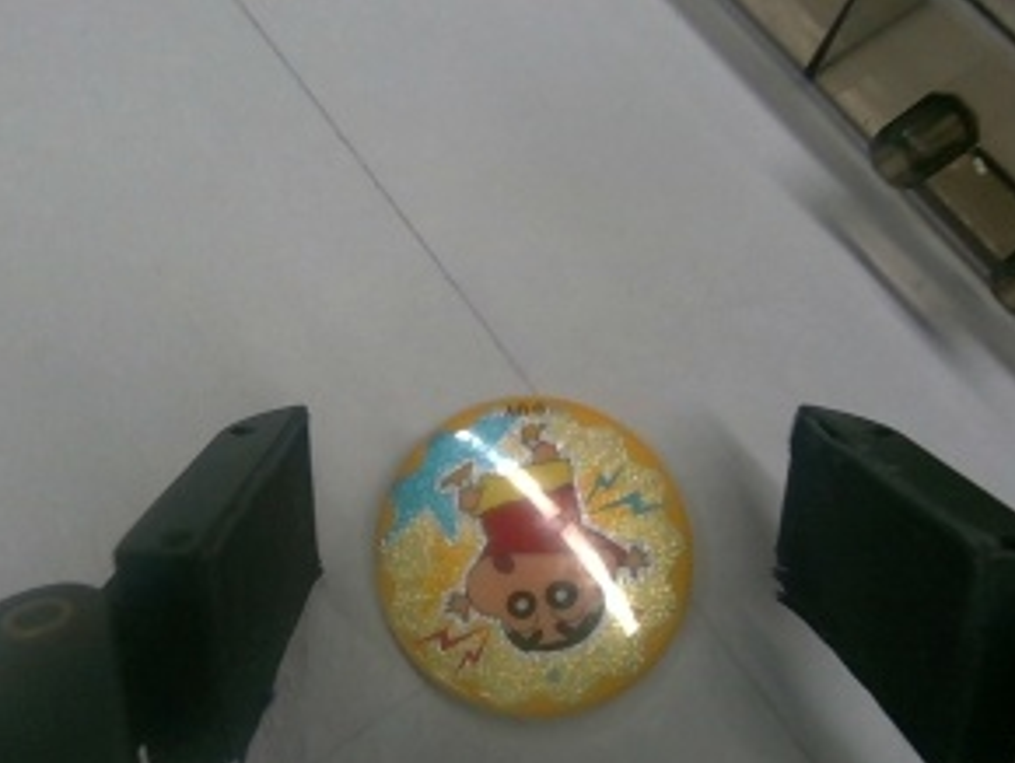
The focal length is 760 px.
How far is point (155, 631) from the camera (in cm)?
6.4
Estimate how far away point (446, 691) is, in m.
0.102
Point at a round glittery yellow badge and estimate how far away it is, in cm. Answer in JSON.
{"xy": [537, 554], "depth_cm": 10.4}
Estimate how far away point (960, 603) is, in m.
0.063
